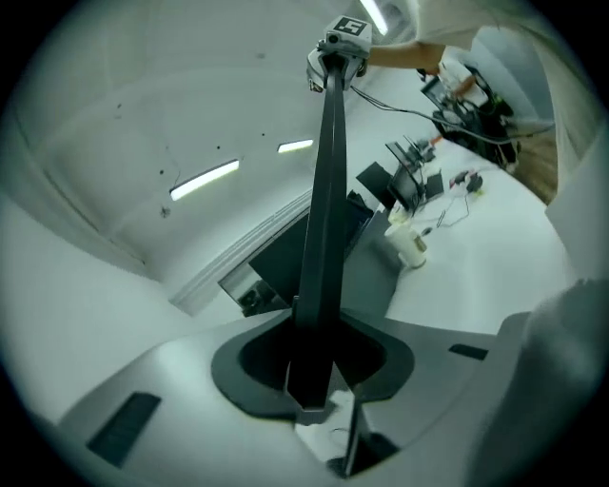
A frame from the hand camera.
1. Work out how far the point at 204,159 is from the camera's viewpoint. Measure in m.
2.12 m
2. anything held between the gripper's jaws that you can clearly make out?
No, nothing clearly visible
3. Can you tell how far the spot at 412,246 is from the camera, in m?
0.47 m
4. In the actual world, the spot at 412,246 is how far from the point at 241,225, in m?
3.37 m
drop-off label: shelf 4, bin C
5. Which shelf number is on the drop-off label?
Shelf 4
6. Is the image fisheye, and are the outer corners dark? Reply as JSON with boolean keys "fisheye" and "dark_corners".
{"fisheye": true, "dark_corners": true}
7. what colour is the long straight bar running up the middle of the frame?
Black
